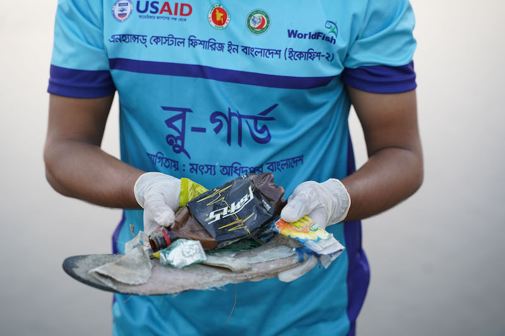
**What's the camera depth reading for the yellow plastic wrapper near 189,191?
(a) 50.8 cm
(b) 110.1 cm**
b

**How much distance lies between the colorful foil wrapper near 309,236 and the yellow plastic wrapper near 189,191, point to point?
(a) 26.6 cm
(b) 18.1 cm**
b

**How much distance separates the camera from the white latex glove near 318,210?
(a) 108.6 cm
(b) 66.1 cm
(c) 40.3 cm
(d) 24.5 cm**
a

